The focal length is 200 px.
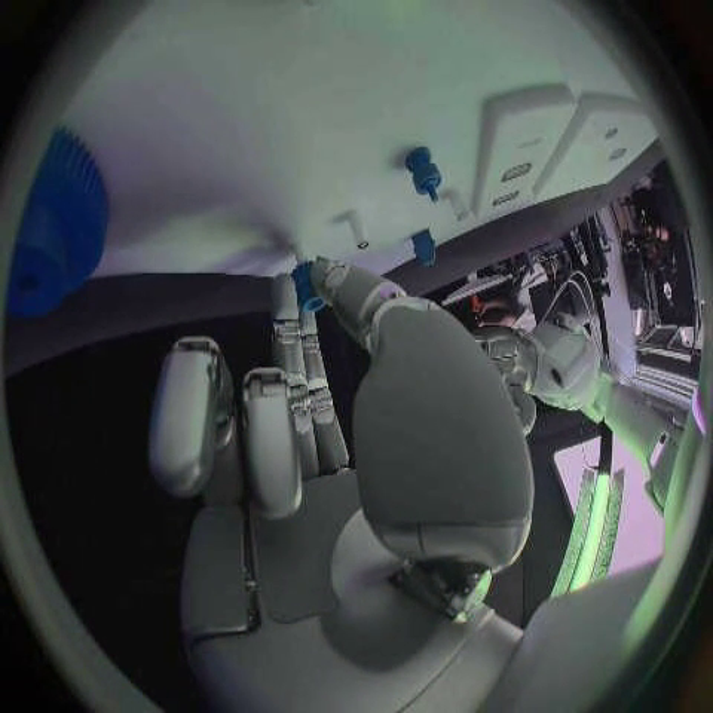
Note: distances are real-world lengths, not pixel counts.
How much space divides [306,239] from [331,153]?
60mm

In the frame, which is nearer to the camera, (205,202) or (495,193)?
(205,202)

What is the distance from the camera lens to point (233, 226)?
8.2cm

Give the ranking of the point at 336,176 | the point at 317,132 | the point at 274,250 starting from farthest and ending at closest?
the point at 274,250
the point at 336,176
the point at 317,132

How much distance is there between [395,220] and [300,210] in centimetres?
7.7

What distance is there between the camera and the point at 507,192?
108 millimetres

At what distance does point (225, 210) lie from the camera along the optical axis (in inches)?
2.75

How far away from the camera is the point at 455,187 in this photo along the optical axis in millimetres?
110

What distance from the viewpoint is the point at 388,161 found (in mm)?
79

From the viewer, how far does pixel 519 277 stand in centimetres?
103.6

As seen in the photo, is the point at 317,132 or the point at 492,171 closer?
the point at 317,132

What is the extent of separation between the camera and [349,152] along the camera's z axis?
69 millimetres

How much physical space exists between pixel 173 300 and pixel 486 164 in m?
0.229

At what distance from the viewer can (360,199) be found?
0.337ft

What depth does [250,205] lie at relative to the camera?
2.96 inches

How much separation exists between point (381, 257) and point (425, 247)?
0.163 feet

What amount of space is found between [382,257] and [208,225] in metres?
0.168

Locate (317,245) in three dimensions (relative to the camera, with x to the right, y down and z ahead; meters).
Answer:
(-0.024, -0.064, 0.135)

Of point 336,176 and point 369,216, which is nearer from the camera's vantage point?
point 336,176

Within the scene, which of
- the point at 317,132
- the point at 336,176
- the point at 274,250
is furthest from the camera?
the point at 274,250

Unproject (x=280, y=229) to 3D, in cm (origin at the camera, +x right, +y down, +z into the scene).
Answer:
(-4.0, -5.8, 10.2)

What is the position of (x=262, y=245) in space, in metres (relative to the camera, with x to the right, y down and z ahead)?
(-0.054, -0.054, 0.108)

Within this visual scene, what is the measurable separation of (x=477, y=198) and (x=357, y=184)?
104 millimetres
